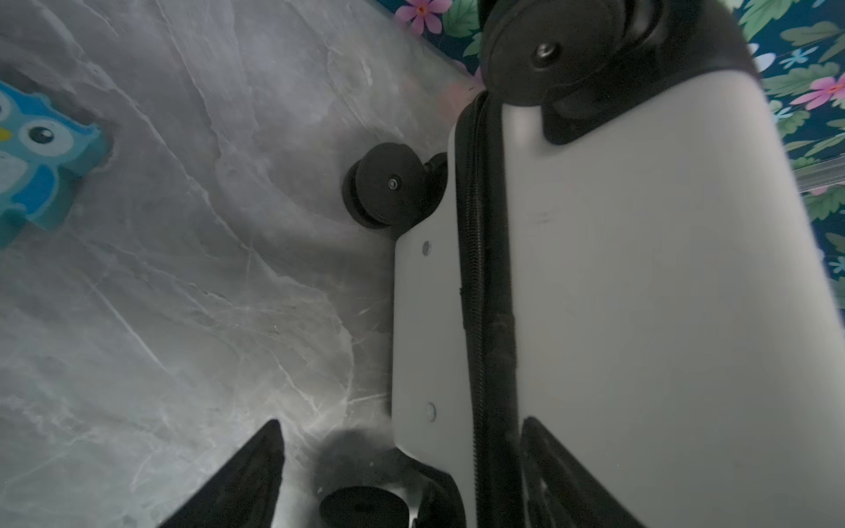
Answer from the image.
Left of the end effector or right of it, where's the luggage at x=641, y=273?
right
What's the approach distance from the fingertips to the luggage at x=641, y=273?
35 mm
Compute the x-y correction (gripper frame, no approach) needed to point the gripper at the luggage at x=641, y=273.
right: 88 mm and up: 36 mm
